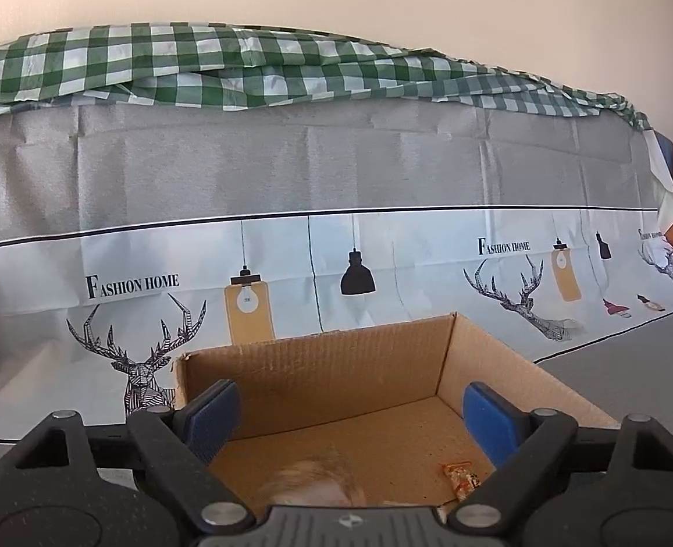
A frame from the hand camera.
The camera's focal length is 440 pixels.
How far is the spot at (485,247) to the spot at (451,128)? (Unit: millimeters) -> Roughly 217 mm.
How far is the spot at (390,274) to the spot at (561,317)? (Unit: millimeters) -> Roughly 335 mm.
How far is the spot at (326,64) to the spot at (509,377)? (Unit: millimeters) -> Roughly 496 mm.
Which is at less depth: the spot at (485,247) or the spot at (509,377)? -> The spot at (509,377).
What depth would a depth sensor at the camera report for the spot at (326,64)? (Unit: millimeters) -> Roughly 591 mm.
